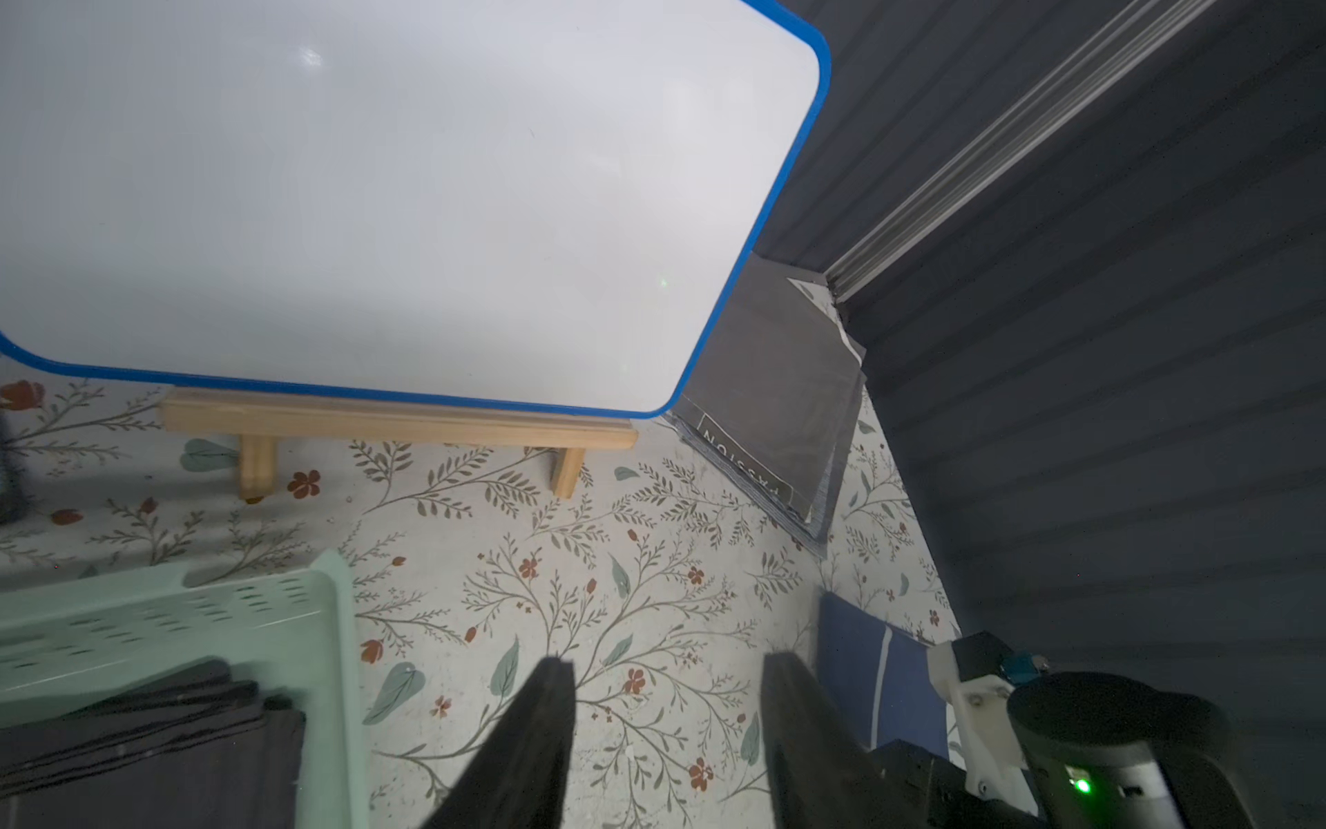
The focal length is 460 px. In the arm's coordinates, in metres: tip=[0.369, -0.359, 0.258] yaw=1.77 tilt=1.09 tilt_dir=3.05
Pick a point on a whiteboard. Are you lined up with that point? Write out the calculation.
Whiteboard: at (394, 199)
Where the gripper would land if lowered straight down: (464, 702)
Error right in the image ~ -0.090 m
Error up in the image ~ 0.158 m
Image right, in the arm's axes = (cos(yaw), sin(yaw)) = (cos(1.77), sin(1.77)) = (-0.198, 0.980)
Image up, in the arm's axes = (-sin(yaw), cos(yaw)) = (-0.980, -0.198)
Move = error right * image right + error up * image up = -0.090 * (-0.198, 0.980) + 0.158 * (-0.980, -0.198) = (-0.137, -0.119) m
New position = tip + move = (0.369, -0.359) + (-0.137, -0.119) = (0.232, -0.478) m
Length of the move = sqrt((-0.137)**2 + (-0.119)**2) = 0.181 m
Lined up (within 0.02 m)? 0.181 >= 0.02, so no
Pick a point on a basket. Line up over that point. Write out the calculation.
Basket: at (135, 646)
Where the gripper would land if lowered straight down: (464, 702)
Error right in the image ~ -0.155 m
Error up in the image ~ 0.020 m
Image right, in the arm's axes = (cos(yaw), sin(yaw)) = (cos(1.77), sin(1.77)) = (-0.198, 0.980)
Image up, in the arm's axes = (-sin(yaw), cos(yaw)) = (-0.980, -0.198)
Move = error right * image right + error up * image up = -0.155 * (-0.198, 0.980) + 0.020 * (-0.980, -0.198) = (0.011, -0.156) m
New position = tip + move = (0.369, -0.359) + (0.011, -0.156) = (0.380, -0.515) m
Length of the move = sqrt(0.011**2 + (-0.156)**2) = 0.156 m
Lined up before moving (within 0.02 m)? 0.156 >= 0.02, so no
